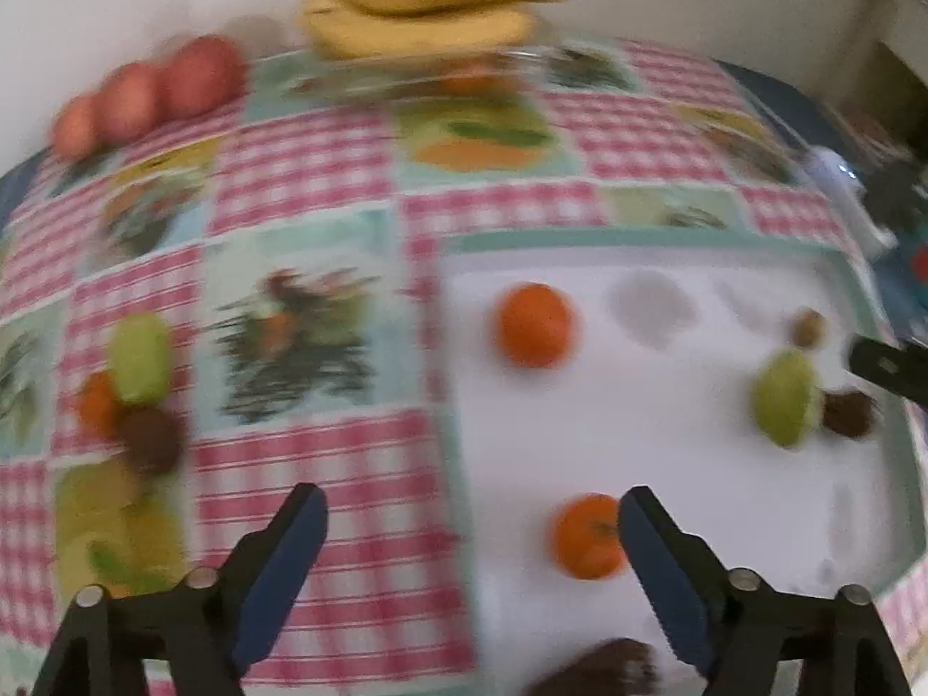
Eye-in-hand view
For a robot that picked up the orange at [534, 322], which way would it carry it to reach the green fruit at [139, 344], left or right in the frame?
left
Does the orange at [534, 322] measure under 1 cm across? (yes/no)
No.
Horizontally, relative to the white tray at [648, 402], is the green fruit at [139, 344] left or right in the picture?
left
